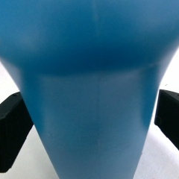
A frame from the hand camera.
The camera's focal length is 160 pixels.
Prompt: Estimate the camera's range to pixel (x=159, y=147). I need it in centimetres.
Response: 17.0 cm

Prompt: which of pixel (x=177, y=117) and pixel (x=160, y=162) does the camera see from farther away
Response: pixel (x=160, y=162)

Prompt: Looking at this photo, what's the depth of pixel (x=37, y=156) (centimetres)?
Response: 16.5 cm

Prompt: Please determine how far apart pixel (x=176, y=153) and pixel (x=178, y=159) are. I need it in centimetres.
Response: 0.7 cm

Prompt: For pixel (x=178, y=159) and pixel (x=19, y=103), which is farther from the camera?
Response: pixel (x=178, y=159)

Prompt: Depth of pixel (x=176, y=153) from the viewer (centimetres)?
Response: 16.5 cm

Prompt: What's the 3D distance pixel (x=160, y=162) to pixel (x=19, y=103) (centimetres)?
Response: 14.5 cm

